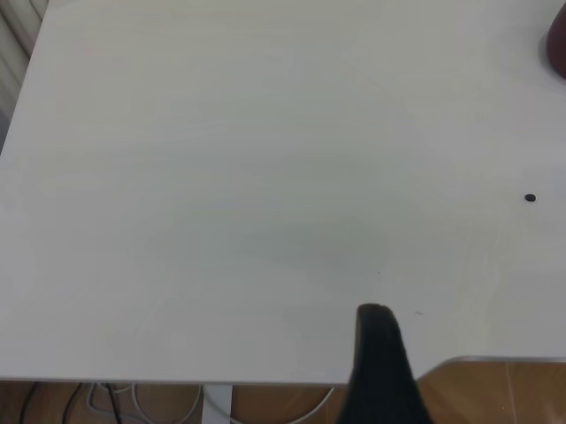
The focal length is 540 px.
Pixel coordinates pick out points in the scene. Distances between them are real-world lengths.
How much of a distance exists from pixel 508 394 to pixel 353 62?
96.0 centimetres

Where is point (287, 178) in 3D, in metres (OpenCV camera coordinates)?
(-0.001, -0.039, 0.536)

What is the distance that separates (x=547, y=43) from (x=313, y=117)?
0.871 feet

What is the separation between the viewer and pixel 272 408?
1296 mm

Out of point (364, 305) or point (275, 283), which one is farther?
point (275, 283)

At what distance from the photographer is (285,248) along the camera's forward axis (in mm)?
501

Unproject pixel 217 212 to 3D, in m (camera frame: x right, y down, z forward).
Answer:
(-0.068, -0.006, 0.521)

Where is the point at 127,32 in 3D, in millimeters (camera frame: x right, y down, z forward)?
(-187, -217, 634)

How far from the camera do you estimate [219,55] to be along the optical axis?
61.2 cm

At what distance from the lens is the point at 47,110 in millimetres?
586

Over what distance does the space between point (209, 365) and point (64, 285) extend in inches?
6.09

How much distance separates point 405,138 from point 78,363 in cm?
37.1

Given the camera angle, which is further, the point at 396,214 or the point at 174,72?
the point at 174,72

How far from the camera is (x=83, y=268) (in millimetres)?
501

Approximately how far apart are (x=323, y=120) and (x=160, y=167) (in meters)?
0.174

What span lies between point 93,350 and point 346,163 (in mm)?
290

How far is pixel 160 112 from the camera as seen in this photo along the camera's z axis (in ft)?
1.900

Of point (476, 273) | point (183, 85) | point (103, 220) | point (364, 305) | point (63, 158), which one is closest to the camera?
point (364, 305)

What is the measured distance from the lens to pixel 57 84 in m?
0.603

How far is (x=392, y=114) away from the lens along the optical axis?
566mm

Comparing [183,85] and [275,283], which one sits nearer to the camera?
[275,283]

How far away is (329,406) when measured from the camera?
8.6 centimetres

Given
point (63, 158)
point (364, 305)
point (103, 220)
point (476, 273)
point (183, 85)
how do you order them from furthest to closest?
1. point (183, 85)
2. point (63, 158)
3. point (103, 220)
4. point (476, 273)
5. point (364, 305)
